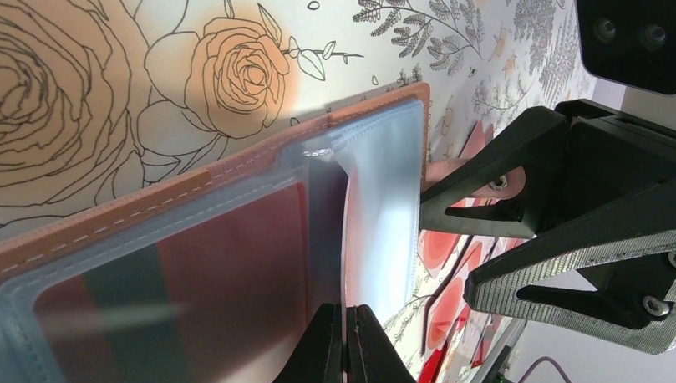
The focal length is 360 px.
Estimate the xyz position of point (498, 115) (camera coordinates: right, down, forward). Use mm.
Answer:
(105, -49, 235)

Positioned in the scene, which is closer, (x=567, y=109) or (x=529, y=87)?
(x=567, y=109)

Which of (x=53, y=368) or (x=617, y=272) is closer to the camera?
(x=53, y=368)

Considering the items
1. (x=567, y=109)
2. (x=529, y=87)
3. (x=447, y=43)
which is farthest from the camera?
(x=529, y=87)

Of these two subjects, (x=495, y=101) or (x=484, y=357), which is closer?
(x=495, y=101)

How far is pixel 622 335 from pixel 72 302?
167 millimetres

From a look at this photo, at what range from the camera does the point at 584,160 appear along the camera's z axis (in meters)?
0.157

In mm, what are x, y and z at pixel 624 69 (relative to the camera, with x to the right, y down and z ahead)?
(107, -45, 133)

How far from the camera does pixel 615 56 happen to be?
13.3cm

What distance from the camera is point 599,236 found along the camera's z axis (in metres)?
0.111

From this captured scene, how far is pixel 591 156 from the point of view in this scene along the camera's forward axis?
0.153m

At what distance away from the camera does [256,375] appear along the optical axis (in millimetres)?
111

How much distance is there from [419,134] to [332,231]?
0.052 m

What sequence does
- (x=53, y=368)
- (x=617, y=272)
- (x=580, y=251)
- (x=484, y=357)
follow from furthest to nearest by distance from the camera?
(x=484, y=357), (x=617, y=272), (x=580, y=251), (x=53, y=368)

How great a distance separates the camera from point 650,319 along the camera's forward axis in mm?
125

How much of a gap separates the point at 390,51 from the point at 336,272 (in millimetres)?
78

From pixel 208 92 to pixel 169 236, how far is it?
1.23 inches

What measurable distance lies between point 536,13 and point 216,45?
24.5 cm

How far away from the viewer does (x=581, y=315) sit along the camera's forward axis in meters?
0.127

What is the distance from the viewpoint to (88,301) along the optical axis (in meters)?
0.067

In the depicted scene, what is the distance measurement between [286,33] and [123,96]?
0.134ft

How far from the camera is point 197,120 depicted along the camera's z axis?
0.249 ft

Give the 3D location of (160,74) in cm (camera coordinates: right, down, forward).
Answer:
(-3.3, -2.2, 6.8)
